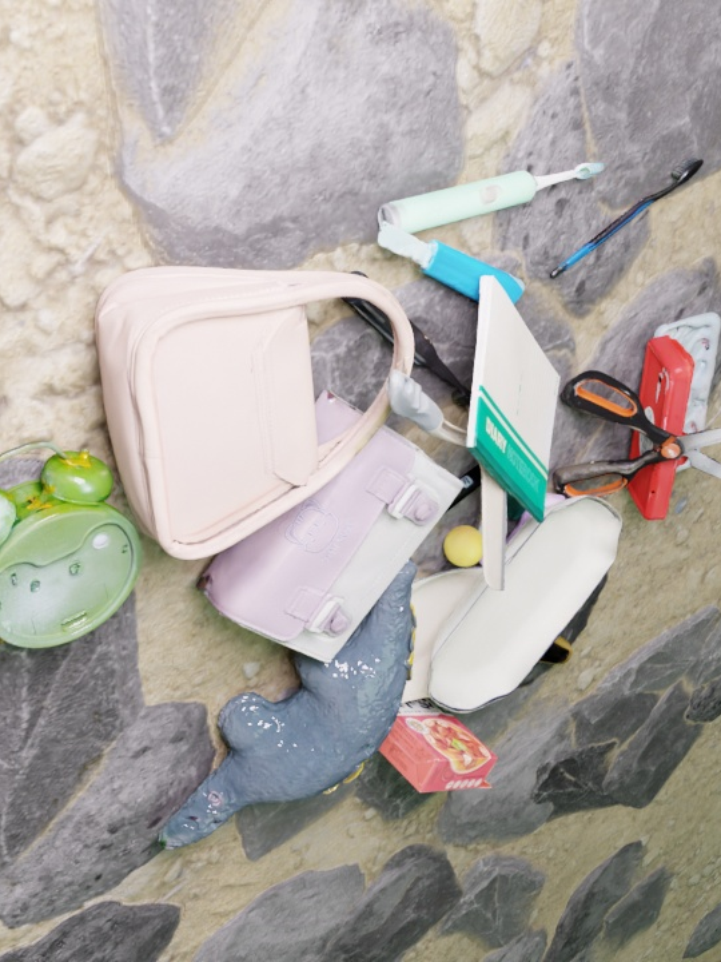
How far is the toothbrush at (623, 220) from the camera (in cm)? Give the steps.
Edge pixels: (552, 278), (701, 160)
True span parallel to the image plane ≈ 17.3 cm
Span in the image = √((701 − 552)² + (278 − 160)²) = 190 px
Focal length ≈ 1230 px
Distance = focal length × true span / span in the image = 1230 × 17.3 / 190 = 112.0 cm
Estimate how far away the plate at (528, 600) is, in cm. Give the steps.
Edge pixels: (600, 499), (434, 704)
True span parallel to the image plane ≈ 26.8 cm
Span in the image = √((600 − 434)² + (704 − 499)²) = 264 px
Distance = focal length × true span / span in the image = 1230 × 26.8 / 264 = 124.9 cm
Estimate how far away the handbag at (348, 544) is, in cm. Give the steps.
Edge pixels: (395, 431), (263, 637)
True span parallel to the image plane ≈ 20.2 cm
Span in the image = √((395 − 263)² + (637 − 431)²) = 245 px
Distance = focal length × true span / span in the image = 1230 × 20.2 / 245 = 101.4 cm
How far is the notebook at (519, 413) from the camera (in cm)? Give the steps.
Edge pixels: (483, 277), (539, 519)
True span parallel to the image plane ≈ 21.6 cm
Span in the image = √((539 − 483)² + (519 − 277)²) = 248 px
Distance = focal length × true span / span in the image = 1230 × 21.6 / 248 = 107.1 cm
